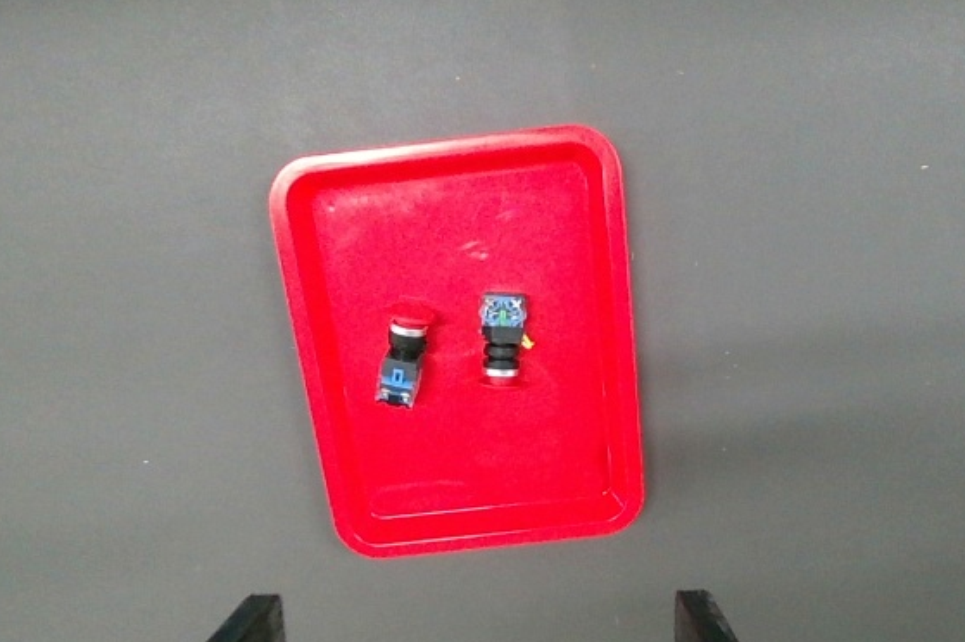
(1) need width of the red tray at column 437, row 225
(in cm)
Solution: 26.6 centimeters
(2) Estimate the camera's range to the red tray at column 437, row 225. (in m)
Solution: 0.532 meters
